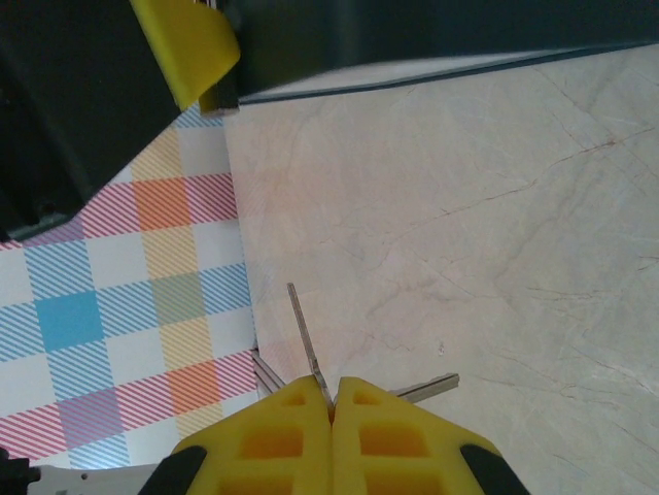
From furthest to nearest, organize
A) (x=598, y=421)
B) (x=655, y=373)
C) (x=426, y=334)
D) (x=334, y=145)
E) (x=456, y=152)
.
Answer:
(x=334, y=145)
(x=426, y=334)
(x=456, y=152)
(x=598, y=421)
(x=655, y=373)

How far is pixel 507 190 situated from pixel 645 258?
66mm

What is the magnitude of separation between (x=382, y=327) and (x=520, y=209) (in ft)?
0.55

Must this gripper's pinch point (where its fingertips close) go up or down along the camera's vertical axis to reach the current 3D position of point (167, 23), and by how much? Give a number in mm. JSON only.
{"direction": "up", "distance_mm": 95}

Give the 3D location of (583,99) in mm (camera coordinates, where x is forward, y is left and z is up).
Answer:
(160, -103, 60)

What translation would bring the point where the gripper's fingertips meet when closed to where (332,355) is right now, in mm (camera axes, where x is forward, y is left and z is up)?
(345, -6, -80)

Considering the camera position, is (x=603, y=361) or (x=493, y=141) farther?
(x=493, y=141)

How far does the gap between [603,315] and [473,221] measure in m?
0.08

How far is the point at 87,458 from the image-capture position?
2.281ft

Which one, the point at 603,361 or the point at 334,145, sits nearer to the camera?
the point at 603,361

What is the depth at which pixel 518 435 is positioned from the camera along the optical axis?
22.0 centimetres

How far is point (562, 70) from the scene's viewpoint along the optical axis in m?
0.17

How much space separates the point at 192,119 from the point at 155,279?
0.978ft

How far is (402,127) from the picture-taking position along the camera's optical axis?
0.27 metres

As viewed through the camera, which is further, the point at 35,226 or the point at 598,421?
the point at 598,421

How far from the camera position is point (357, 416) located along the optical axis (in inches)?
2.85

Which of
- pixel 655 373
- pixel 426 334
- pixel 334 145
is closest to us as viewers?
pixel 655 373

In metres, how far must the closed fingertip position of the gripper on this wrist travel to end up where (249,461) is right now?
0.04

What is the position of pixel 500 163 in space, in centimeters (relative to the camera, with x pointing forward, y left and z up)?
(20.0, -8.8, 4.2)

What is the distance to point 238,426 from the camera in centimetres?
7.0

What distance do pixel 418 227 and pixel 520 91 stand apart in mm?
106

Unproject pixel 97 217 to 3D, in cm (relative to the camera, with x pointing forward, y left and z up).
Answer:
(67.8, 38.3, 5.4)

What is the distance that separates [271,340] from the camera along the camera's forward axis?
659mm

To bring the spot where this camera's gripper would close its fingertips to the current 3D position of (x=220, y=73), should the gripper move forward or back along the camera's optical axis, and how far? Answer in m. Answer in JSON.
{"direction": "forward", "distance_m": 0.029}

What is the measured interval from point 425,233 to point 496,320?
0.232 feet

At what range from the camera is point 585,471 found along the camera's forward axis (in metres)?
0.19

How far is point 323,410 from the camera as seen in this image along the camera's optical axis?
75mm
